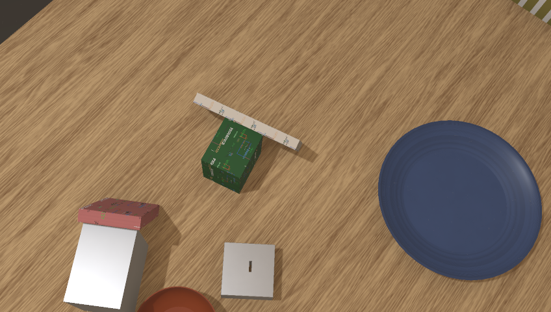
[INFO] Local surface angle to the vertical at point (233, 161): 90 deg
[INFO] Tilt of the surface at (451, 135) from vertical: 65 deg
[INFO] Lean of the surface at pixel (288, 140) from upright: 68 deg
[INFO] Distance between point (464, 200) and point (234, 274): 40.4 cm
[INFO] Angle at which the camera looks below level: 68 deg
